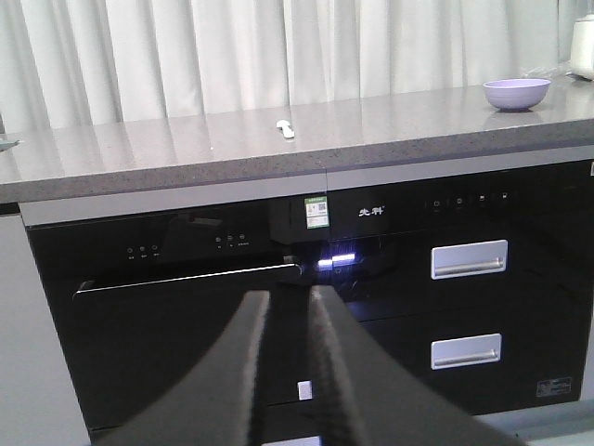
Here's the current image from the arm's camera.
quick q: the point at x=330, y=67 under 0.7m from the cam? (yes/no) No
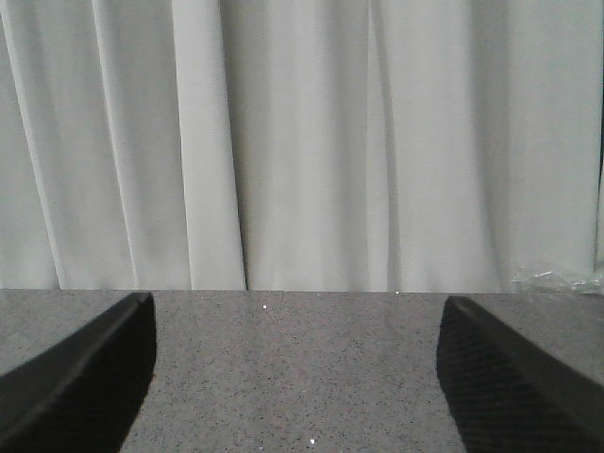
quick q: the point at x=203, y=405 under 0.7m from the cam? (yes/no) Yes
